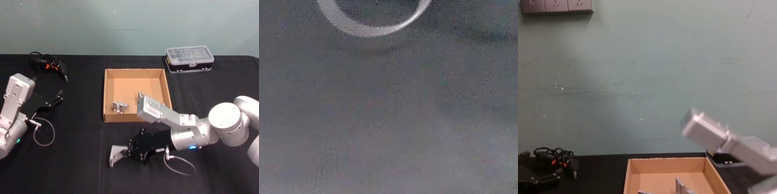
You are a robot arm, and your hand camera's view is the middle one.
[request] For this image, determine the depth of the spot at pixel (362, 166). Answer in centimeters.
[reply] I'd estimate 24.9 cm.
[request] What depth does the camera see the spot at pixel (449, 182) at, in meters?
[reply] About 0.254 m.
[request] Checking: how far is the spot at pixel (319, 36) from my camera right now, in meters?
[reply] That's 0.327 m.
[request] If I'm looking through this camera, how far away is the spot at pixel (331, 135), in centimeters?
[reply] Maybe 26.2 cm.
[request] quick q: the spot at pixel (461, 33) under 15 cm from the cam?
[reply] No
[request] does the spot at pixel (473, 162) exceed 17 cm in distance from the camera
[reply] Yes
